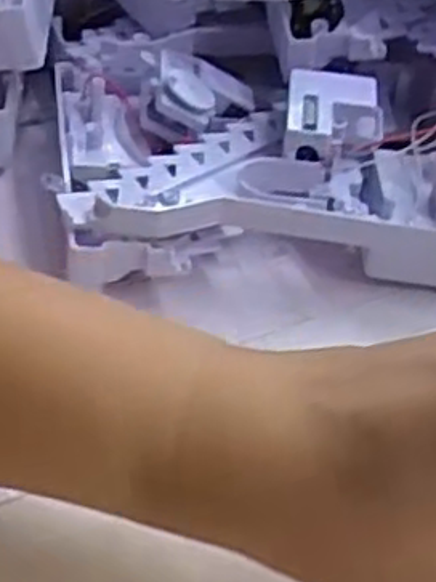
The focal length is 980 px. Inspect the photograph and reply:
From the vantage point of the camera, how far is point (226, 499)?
0.710 feet

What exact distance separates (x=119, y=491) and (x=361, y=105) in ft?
0.751

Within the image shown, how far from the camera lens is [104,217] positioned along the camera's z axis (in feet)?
1.159

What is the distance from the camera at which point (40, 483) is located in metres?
0.240

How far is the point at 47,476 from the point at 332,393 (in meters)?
0.075

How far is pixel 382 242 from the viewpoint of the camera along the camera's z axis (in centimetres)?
37.0

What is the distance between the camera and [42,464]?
0.238 metres

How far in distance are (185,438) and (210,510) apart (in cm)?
1.7

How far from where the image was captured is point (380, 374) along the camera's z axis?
21.1 centimetres

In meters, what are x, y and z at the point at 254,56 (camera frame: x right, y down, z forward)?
(0.018, -0.111, 0.482)

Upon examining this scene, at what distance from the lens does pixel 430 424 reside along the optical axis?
0.197 m

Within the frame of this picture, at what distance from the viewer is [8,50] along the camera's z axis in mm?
414

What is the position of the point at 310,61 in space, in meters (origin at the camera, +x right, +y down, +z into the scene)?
(0.040, -0.097, 0.425)

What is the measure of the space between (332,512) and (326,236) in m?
0.178

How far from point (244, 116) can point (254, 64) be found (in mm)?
61

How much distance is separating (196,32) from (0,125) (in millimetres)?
105

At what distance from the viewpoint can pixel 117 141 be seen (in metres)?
0.427

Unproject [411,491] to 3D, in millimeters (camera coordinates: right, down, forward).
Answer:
(40, 42, 199)
